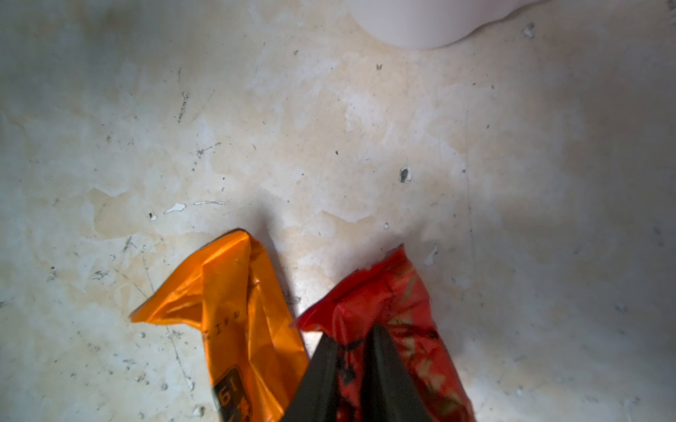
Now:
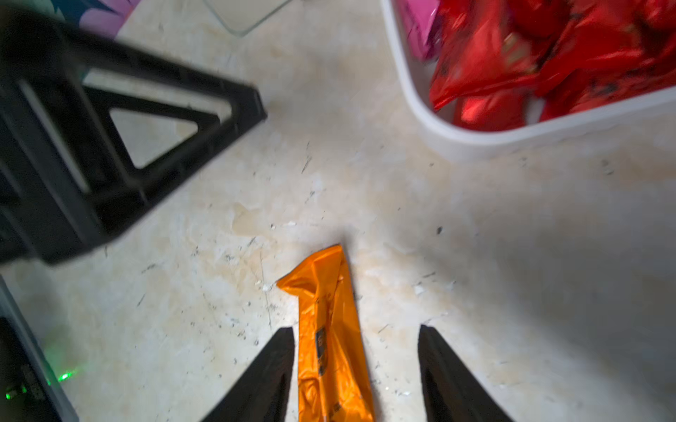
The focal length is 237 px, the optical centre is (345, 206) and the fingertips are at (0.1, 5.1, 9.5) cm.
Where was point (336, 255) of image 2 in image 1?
[239, 247]
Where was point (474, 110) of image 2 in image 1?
out of view
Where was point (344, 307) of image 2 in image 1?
[269, 324]
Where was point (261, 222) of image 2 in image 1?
[134, 213]
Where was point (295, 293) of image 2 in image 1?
[177, 323]
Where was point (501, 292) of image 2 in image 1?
[508, 254]
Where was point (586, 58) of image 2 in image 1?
out of view
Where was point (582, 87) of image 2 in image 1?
out of view
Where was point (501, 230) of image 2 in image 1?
[500, 156]
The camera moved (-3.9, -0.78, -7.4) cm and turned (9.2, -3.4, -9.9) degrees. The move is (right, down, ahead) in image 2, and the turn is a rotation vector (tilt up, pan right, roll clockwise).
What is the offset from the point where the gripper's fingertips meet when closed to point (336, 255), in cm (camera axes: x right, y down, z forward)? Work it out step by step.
Match in image 1: (239, 247)
Lens distortion: small
Corrected for the turn = (239, 247) rotated by (-9.2, 3.4, 9.9) degrees = (243, 268)
Parallax in x = 243 − 336 = -93 px
Pixels from centre = 243 − 345 = -102 px
Depth = (focal length × move right − pixels from centre × move ahead) / parallax = (237 × (-3.9) − (-102) × (-7.4)) / (-93) = (-924.3 − 754.8) / (-93) = -1679.1 / (-93) = 18.1 cm
Right of the camera ≈ -0.7 cm
Down from the camera ≈ 3.4 cm
From the fingertips = (right, down, depth) − fingertips = (-0.7, 3.4, 18.1) − (0.1, 5.1, 9.5) = (-0.8, -1.7, 8.6) cm
Between the fingers? no
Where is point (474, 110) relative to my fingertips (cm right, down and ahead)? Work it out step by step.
Match in image 1: out of view, so can't triangulate
Depth ≈ 15.4 cm
Right of the camera ≈ 8.3 cm
Down from the camera ≈ -5.8 cm
From the fingertips = (right, down, depth) − fingertips = (8.3, -5.8, 15.4) − (0.1, 5.1, 9.5) = (8.2, -10.9, 5.9) cm
Between the fingers? no
